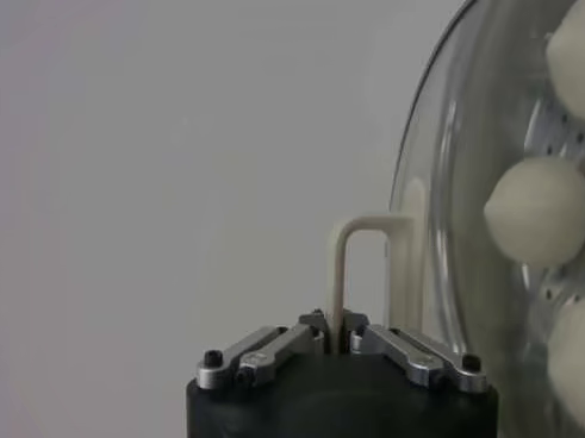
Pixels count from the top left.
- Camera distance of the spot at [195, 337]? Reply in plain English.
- Its depth is about 51.7 centimetres.
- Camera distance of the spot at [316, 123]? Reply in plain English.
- 50.0 centimetres from the camera.
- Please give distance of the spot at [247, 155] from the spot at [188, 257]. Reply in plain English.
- ~15.1 centimetres
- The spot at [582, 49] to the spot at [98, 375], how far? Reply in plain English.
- The distance is about 58.9 centimetres.
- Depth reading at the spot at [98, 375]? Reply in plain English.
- Approximately 51.9 centimetres.
